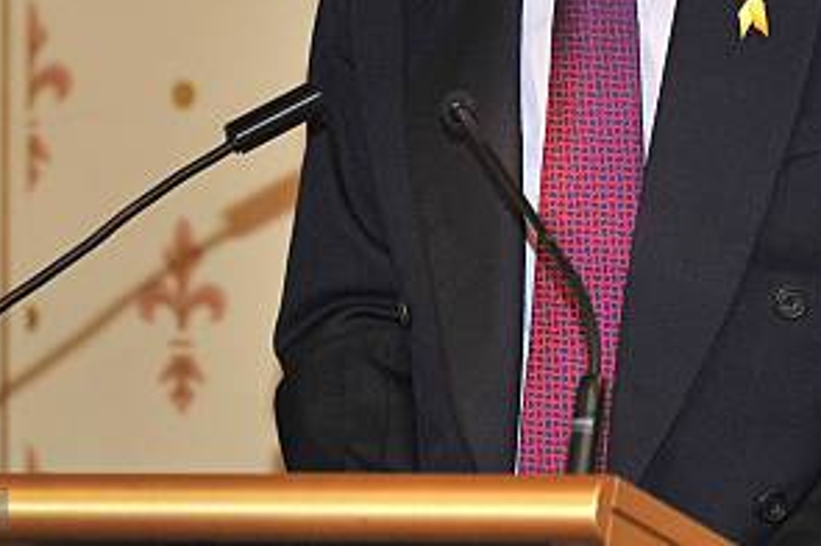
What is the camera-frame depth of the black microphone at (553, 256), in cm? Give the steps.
Opposite edges: (461, 96), (595, 473)
Physical size across the view ≈ 28.0 cm
Size in pixels = √((595 − 461)² + (473 − 96)²) = 400 px
Focal length ≈ 5680 px
Distance from the camera = focal length × physical size ÷ size in pixels = 5680 × 28.0 ÷ 400 = 397.6 cm
